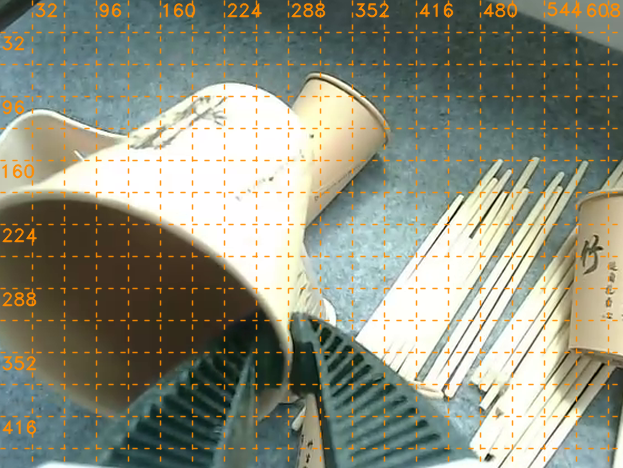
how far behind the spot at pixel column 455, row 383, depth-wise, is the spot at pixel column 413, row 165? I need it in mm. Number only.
65

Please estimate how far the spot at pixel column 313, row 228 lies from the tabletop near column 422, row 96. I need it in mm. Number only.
136

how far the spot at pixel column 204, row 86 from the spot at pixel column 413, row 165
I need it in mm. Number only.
191

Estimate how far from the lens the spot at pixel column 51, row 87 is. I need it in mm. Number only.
455

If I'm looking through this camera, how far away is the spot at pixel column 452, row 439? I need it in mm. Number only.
86

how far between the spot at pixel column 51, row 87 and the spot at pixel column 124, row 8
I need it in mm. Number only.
103

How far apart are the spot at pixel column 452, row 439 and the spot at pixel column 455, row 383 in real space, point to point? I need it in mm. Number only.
227

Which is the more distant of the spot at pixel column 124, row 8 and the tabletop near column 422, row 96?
spot at pixel column 124, row 8

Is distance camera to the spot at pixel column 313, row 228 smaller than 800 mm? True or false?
true

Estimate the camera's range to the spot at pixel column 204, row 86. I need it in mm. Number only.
426

